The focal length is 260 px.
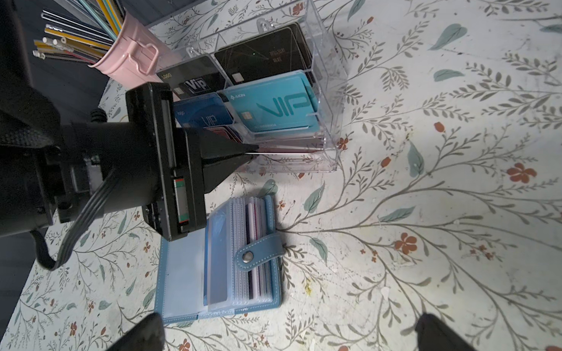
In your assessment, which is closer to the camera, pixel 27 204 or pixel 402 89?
pixel 27 204

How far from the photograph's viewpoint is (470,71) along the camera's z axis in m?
0.214

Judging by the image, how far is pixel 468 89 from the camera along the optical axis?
211mm

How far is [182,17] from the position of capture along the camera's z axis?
55.1 centimetres

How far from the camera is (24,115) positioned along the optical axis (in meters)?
0.120

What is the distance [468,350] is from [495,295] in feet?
0.429

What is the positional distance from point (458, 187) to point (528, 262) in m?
0.060

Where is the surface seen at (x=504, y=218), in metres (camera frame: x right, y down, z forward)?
(0.155, 0.028, 0.171)

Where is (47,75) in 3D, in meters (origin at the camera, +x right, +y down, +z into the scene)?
(-0.529, -0.213, 0.612)

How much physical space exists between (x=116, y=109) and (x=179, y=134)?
49.1 centimetres

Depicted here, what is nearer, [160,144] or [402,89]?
[160,144]

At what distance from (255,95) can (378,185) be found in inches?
5.40

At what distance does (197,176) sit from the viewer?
18.8 cm

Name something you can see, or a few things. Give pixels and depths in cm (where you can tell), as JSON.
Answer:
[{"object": "card holder", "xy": [181, 275], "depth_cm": 29.1}, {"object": "blue card", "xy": [217, 263], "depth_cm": 25.7}, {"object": "clear acrylic rack", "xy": [329, 77]}]

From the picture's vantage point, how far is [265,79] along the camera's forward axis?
0.230 meters

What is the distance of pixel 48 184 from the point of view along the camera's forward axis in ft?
0.464

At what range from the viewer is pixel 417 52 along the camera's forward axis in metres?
0.246

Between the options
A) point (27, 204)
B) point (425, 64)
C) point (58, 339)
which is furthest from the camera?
point (58, 339)
